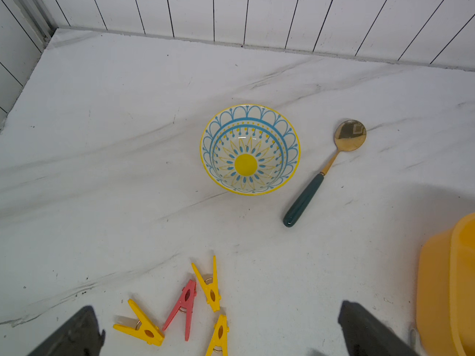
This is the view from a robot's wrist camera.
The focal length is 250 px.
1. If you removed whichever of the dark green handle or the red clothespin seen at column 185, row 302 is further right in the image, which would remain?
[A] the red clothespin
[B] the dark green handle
[A]
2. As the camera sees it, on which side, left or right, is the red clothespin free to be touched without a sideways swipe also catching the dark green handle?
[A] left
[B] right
[A]
